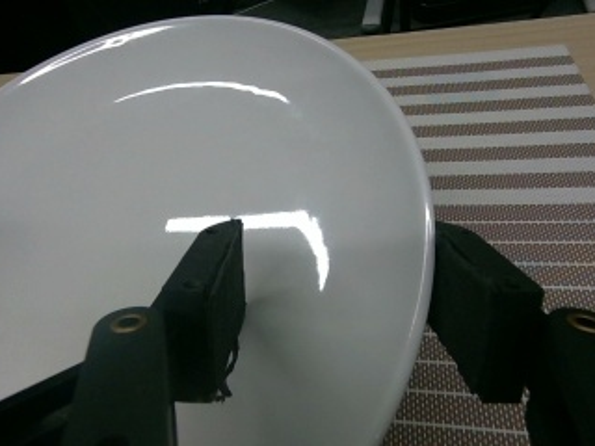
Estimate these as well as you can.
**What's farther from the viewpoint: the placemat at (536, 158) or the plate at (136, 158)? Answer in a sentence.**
Of the two, the placemat at (536, 158) and the plate at (136, 158), the farther is the placemat.

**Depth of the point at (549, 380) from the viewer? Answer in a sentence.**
The distance from the camera to the point at (549, 380) is 2.5 inches.

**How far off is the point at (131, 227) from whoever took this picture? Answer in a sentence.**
The point at (131, 227) has a depth from the camera of 6.3 inches.

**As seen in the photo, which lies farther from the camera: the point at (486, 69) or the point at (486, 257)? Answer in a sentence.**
In this photo, of the point at (486, 69) and the point at (486, 257), the more distant one is the point at (486, 69).

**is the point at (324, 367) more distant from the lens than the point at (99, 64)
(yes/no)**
No

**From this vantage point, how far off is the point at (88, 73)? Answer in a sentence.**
The depth of the point at (88, 73) is 7.0 inches.

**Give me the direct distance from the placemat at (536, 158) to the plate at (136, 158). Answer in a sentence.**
distance from the placemat at (536, 158) to the plate at (136, 158) is roughly 8.6 inches

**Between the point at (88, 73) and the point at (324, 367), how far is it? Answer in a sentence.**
Measured in 3D, the distance from the point at (324, 367) to the point at (88, 73) is 6.5 inches.

